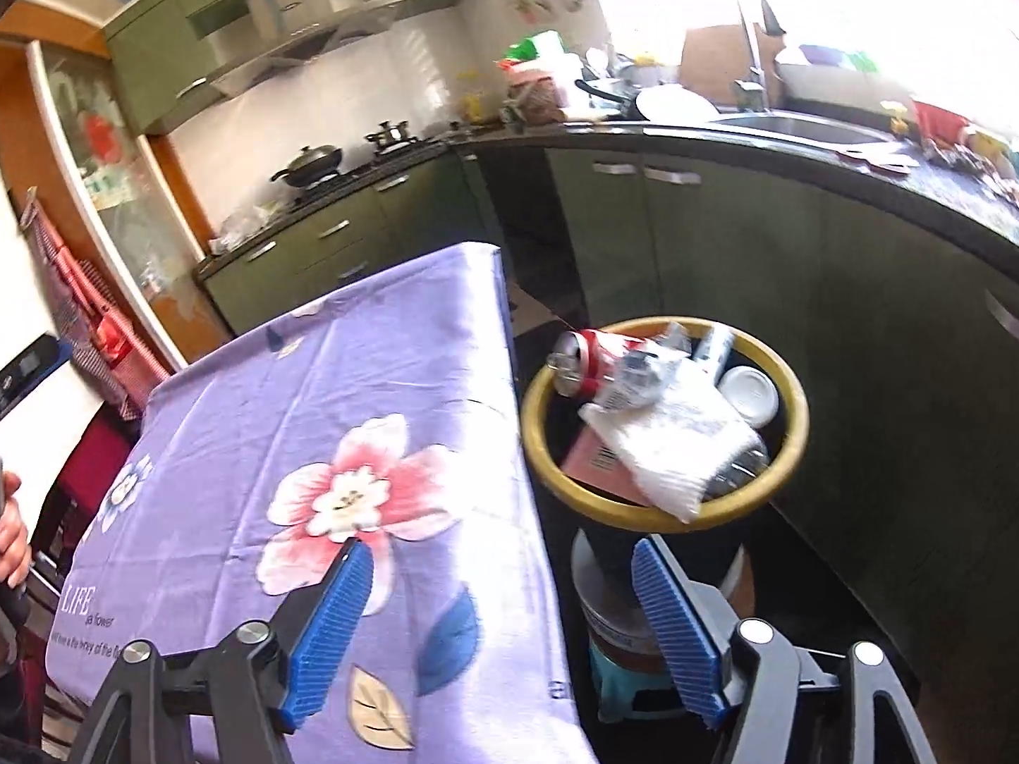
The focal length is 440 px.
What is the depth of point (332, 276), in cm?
177.6
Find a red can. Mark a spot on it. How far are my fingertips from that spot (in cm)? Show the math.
Where the fingertips would meet: at (502, 557), depth ≈ 12.9 cm
Red can: at (581, 358), depth ≈ 33.9 cm
Ahead = object depth - fingertip depth = 33.9 - 12.9 = 21.0 cm
Right of the fingertips ≈ 6.5 cm
Down from the fingertips ≈ -10.0 cm
Straight-line distance = sqrt(ahead^2 + right^2 + down^2) = sqrt(21.0^2 + 6.5^2 + (-10.0)^2) = 24.2 cm
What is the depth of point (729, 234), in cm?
56.4
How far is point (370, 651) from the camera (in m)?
0.20
